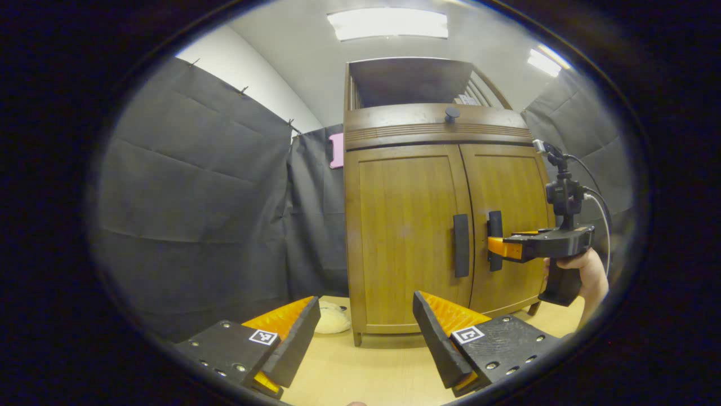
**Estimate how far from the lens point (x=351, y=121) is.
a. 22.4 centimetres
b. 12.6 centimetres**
a.

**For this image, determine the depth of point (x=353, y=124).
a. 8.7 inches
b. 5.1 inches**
a.

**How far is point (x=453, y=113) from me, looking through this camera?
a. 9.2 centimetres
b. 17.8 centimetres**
b.

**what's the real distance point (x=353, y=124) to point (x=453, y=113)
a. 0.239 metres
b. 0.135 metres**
b.

